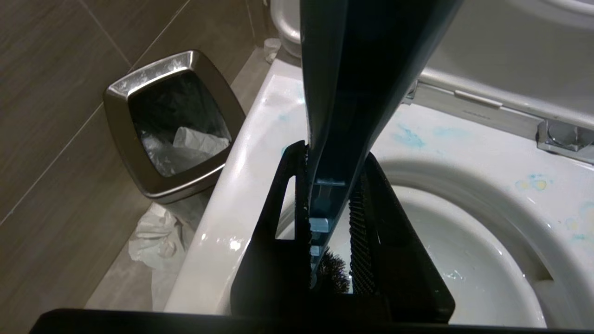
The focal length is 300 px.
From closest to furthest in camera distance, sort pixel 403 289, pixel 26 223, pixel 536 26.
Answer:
1. pixel 403 289
2. pixel 536 26
3. pixel 26 223

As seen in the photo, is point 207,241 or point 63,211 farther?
point 63,211

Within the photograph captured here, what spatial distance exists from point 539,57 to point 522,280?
21.2 cm

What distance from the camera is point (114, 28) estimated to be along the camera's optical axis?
17.74 inches

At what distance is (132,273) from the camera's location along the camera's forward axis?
642mm

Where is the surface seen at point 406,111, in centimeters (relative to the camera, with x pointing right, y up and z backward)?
(10.3, 5.3, -28.6)

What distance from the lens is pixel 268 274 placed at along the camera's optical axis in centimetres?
7.4

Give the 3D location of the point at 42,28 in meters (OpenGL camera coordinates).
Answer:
(-0.317, 0.170, -0.365)

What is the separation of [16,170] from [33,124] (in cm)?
6.6

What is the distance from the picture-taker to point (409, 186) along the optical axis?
0.32 metres

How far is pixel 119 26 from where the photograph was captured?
1.500ft

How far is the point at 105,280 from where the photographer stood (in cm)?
63.7

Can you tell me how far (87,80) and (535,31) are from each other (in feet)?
1.76

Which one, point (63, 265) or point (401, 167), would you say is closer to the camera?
point (401, 167)

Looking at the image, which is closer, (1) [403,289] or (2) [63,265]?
(1) [403,289]

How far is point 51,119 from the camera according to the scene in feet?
1.37

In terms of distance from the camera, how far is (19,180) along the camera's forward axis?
0.41 m

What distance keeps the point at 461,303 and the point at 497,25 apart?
29.1cm

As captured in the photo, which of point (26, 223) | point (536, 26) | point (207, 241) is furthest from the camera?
point (26, 223)

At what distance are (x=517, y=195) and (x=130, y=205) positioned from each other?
0.67 metres

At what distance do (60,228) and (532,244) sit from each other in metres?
0.66

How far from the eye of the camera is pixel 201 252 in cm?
24.0

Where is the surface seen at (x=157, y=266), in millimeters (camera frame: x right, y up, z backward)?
(-309, -218, -644)
